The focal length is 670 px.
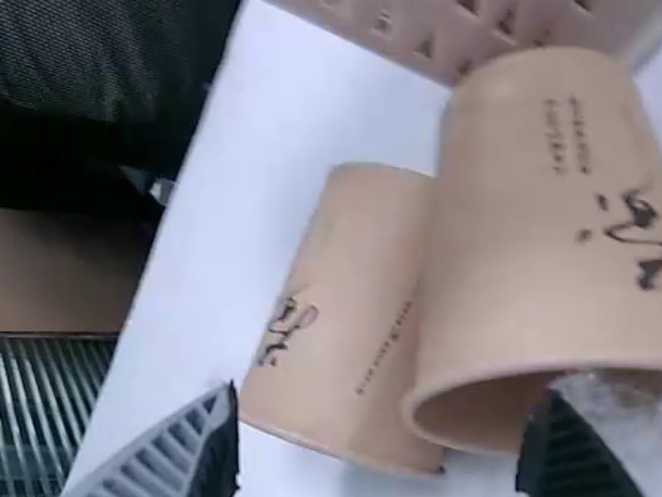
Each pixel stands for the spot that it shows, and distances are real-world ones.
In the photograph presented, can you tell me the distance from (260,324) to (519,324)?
0.703 feet

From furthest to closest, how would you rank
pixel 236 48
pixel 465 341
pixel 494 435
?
pixel 236 48 → pixel 494 435 → pixel 465 341

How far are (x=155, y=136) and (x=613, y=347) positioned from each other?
1.955ft

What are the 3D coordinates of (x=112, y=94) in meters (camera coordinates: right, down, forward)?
(-0.195, -0.137, 0.598)

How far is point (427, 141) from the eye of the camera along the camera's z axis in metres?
0.270

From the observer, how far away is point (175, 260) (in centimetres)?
41.3

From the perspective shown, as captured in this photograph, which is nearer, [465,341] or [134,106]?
[465,341]

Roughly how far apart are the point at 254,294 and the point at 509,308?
0.219 m

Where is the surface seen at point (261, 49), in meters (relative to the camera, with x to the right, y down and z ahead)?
(-0.039, -0.110, 0.380)

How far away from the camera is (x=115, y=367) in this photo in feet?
1.475

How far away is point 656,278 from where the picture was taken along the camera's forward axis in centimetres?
13.2

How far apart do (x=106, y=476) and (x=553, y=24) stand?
0.171 meters

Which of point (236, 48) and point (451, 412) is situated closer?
point (451, 412)

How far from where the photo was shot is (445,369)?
139mm

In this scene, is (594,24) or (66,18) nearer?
(594,24)

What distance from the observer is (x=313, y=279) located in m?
0.199

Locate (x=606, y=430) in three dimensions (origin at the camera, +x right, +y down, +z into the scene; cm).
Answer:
(7.7, 5.1, 19.4)

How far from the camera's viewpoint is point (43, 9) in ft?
1.666

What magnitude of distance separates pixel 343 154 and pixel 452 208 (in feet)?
0.494

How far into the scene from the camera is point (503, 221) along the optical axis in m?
0.148

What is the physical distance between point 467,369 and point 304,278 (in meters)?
0.078

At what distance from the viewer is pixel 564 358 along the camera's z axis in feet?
0.406

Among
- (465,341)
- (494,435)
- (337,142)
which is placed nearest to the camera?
(465,341)
